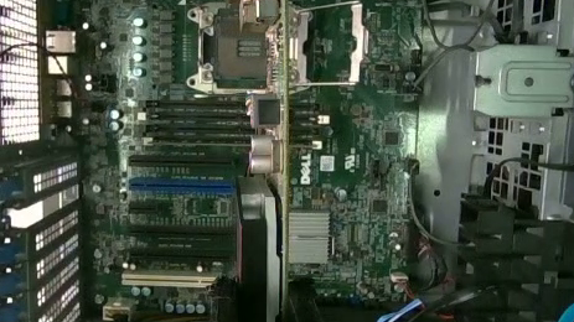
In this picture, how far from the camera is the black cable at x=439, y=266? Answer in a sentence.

In camera coordinates, the black cable at x=439, y=266 has a depth of 42.0 cm.

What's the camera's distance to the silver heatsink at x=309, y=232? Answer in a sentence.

The camera depth at the silver heatsink at x=309, y=232 is 41.8 cm.

